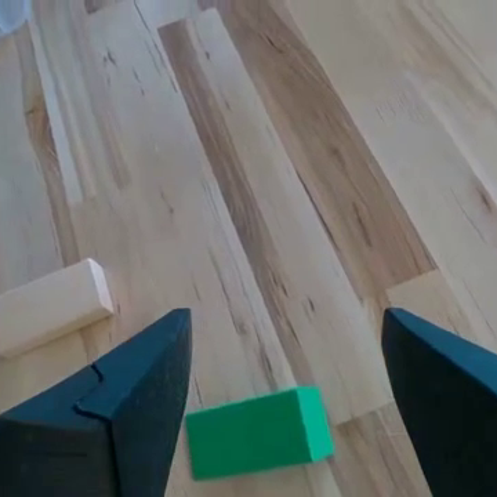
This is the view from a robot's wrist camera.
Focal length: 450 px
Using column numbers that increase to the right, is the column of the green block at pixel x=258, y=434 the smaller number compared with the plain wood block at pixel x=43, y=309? No.
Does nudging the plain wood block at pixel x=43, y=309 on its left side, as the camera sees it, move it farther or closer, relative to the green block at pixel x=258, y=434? Closer.
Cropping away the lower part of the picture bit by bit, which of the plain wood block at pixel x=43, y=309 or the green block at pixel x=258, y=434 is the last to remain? The plain wood block.
